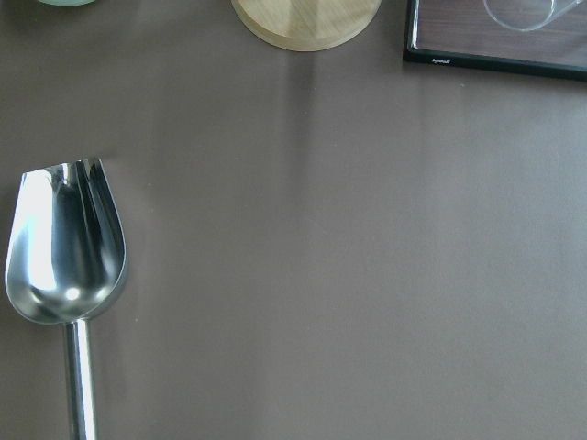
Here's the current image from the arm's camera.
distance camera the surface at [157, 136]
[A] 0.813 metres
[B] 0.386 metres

B

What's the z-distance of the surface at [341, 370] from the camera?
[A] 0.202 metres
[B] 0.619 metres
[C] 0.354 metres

C

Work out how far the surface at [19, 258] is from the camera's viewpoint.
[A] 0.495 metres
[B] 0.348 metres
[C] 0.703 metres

B

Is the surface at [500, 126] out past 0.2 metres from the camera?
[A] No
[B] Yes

B

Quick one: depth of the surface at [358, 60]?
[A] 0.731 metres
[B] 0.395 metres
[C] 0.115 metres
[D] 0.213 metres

B

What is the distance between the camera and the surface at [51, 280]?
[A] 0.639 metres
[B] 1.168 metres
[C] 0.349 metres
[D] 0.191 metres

C

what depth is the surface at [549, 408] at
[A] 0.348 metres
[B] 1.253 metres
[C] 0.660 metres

A

